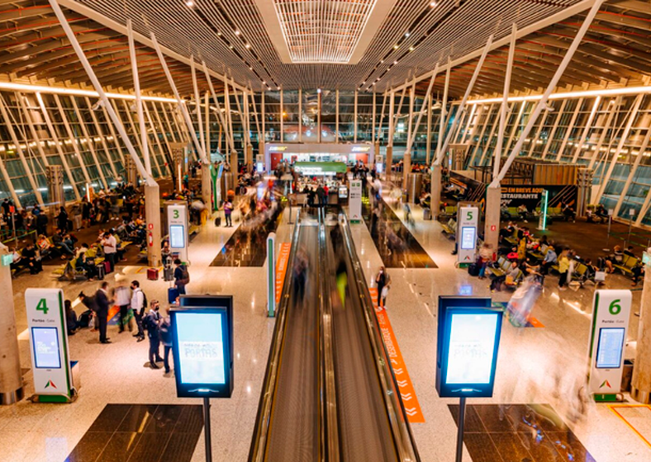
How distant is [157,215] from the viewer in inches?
731

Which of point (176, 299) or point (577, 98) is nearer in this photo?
point (176, 299)

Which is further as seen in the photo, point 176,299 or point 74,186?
point 74,186

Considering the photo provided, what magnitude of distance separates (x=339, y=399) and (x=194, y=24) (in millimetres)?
17560

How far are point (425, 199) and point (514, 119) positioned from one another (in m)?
18.9

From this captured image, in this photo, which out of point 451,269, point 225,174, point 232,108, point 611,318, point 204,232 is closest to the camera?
point 611,318

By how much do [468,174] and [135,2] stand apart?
27725mm

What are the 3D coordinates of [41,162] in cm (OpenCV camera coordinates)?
(-1575, -378, 3102)

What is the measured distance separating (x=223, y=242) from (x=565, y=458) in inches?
673

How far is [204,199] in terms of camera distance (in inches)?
1157

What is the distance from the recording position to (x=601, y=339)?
9.63 m

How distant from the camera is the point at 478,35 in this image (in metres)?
24.0

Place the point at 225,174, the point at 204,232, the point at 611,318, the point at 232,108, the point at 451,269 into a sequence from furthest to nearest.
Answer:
1. the point at 232,108
2. the point at 225,174
3. the point at 204,232
4. the point at 451,269
5. the point at 611,318

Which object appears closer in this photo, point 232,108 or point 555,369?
point 555,369

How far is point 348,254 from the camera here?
20.2 meters

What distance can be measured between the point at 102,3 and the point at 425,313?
13649 mm

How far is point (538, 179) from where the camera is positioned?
2986 cm

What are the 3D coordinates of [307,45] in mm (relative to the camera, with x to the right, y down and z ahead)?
(-961, -10035, 30234)

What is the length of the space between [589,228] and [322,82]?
30.0m

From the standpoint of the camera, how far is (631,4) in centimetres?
1781

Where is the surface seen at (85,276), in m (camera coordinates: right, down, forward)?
(-7.43, 1.42, 17.30)

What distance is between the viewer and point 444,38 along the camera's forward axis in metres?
25.6

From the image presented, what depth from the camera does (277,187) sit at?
4375 centimetres
